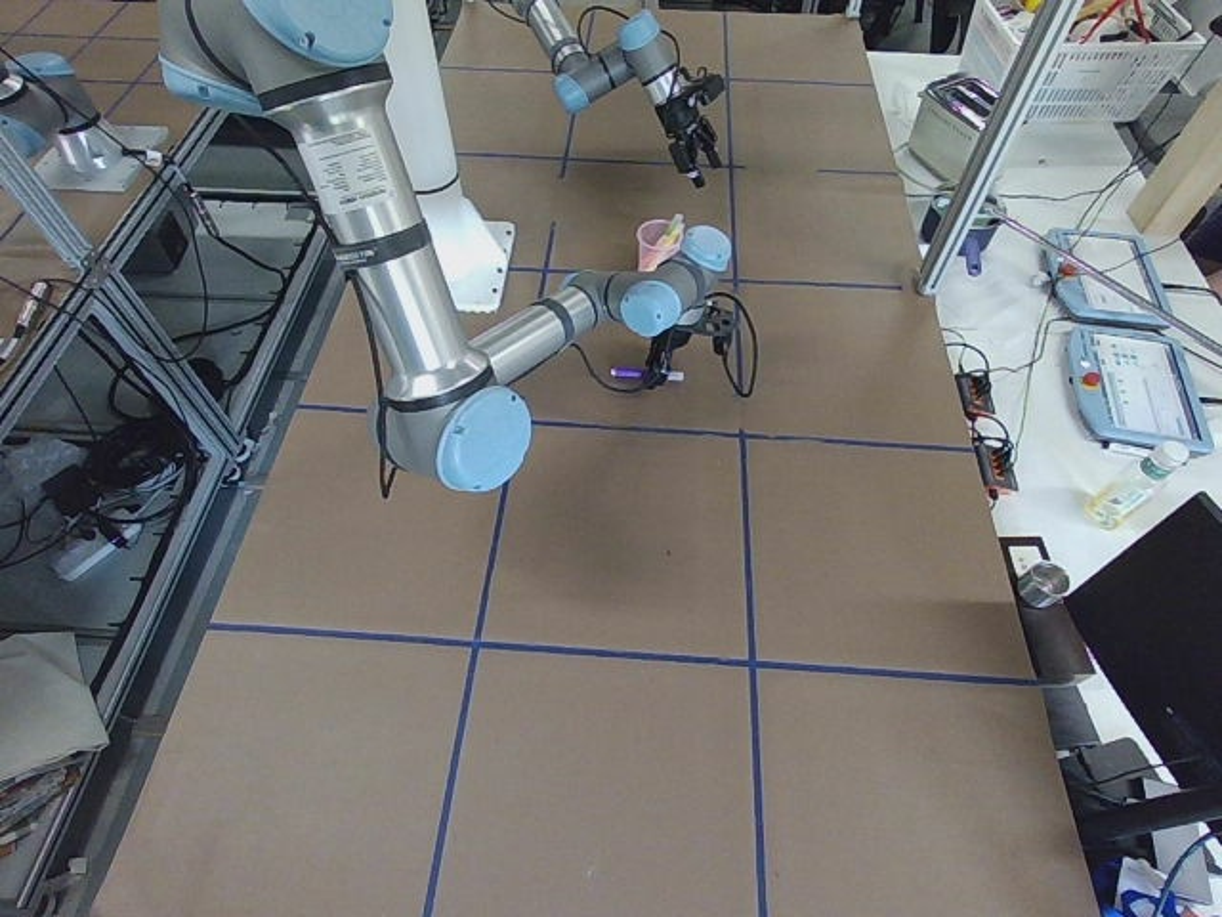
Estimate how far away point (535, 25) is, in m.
1.493
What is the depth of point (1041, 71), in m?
1.054
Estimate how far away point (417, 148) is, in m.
1.206
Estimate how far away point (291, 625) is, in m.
1.039
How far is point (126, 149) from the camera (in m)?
1.725
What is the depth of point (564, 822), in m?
0.893
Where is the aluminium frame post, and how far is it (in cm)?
(976, 199), 124.2 cm
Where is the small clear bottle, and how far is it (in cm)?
(1112, 501), 120.8 cm
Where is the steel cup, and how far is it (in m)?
(1043, 585), 1.084 m
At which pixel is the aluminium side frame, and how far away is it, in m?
(151, 358), 1.749 m
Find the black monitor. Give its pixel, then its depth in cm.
(1152, 618), 85.6 cm
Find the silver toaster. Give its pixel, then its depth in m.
(951, 113), 1.745 m
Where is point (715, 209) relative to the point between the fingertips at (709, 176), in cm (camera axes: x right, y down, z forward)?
3.6, 1.1, 16.3
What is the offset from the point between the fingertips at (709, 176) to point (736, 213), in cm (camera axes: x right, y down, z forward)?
8.2, 2.3, 15.3
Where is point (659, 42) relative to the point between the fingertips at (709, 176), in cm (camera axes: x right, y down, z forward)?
-11.2, -19.1, -14.4
